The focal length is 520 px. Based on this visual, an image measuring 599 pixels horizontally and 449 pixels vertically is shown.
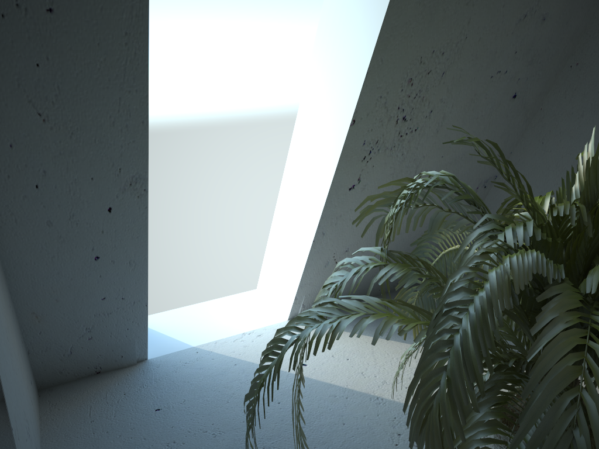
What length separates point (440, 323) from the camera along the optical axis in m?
0.77

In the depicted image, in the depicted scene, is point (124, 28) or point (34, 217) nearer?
point (124, 28)

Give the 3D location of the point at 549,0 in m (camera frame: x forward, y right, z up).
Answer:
(1.72, 0.83, 0.74)

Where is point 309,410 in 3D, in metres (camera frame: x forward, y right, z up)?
(1.70, 0.03, -0.61)

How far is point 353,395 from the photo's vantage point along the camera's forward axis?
1.76 meters

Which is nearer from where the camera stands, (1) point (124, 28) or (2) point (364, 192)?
(1) point (124, 28)

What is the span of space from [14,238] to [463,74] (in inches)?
59.7

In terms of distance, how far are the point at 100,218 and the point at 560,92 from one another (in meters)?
1.77

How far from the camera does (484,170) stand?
230cm

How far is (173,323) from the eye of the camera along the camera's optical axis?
2.47 metres

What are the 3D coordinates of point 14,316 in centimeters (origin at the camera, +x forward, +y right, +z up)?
(159, -88, -28)

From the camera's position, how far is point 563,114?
2.05m

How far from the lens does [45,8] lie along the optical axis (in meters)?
1.08

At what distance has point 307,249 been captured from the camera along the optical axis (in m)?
2.17

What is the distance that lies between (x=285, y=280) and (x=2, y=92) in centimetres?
151

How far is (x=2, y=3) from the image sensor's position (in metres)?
1.04

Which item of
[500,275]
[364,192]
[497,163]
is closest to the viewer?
[500,275]

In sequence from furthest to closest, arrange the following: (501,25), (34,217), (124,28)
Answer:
(501,25) → (34,217) → (124,28)

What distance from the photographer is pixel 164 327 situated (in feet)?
8.00

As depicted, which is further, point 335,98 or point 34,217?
point 335,98

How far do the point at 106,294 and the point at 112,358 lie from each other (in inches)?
16.3

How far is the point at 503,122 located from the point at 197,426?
163cm

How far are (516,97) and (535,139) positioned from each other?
26cm
